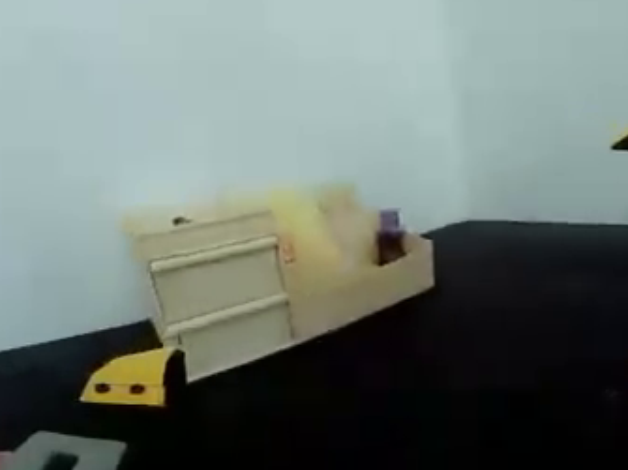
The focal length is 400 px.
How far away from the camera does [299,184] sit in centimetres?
63.6

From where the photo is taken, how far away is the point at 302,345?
0.413 m

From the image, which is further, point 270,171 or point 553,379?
point 270,171

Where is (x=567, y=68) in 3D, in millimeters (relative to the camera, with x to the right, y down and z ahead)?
(473, -312, 591)

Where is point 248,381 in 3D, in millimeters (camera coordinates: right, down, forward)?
(-65, 136, 351)

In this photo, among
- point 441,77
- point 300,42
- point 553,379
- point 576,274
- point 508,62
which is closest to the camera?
point 553,379

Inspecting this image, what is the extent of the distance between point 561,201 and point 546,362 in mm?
525

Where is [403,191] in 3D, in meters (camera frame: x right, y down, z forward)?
(0.178, -0.085, 0.771)

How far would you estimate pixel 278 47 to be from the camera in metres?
0.579

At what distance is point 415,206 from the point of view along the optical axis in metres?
0.795

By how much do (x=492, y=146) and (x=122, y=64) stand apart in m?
0.730

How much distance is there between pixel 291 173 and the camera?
0.626 meters

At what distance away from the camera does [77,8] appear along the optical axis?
40.1cm

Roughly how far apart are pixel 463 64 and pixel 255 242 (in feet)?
2.231

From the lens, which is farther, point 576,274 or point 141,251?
point 576,274

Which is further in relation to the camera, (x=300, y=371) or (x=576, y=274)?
(x=576, y=274)

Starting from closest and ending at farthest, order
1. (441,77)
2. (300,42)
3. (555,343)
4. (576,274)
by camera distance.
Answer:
(555,343) → (576,274) → (300,42) → (441,77)

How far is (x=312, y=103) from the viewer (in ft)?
2.067

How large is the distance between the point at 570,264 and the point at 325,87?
48.5cm

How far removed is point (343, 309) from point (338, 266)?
0.081m

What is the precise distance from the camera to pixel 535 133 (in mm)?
690

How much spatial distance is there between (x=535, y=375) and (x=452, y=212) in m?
0.632

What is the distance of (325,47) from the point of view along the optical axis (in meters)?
0.627
